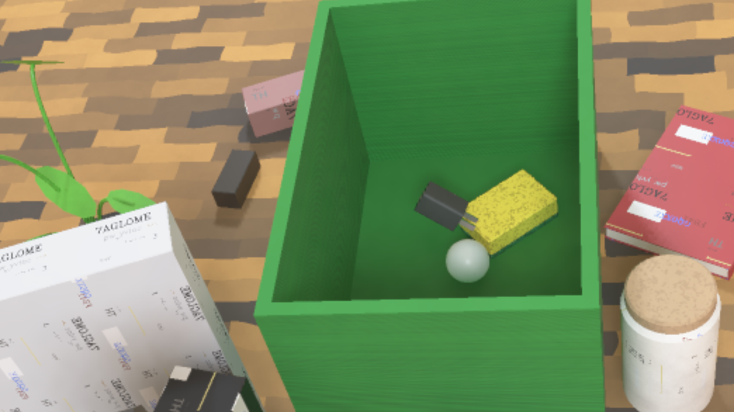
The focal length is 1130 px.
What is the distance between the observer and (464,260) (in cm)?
109.7

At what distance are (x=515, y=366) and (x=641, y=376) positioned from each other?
0.133m

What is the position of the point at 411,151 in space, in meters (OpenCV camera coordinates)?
(0.049, -0.060, 1.246)

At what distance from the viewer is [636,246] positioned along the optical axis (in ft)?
3.678

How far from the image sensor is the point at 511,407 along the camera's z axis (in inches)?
36.59

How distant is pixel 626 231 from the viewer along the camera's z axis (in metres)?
1.116

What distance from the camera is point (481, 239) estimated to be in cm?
113.4

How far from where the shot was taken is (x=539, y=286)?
3.636 ft

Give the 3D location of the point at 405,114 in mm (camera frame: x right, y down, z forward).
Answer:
(41, -97, 1205)

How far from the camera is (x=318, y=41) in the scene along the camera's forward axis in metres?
1.075

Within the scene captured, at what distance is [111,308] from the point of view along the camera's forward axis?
84.7cm
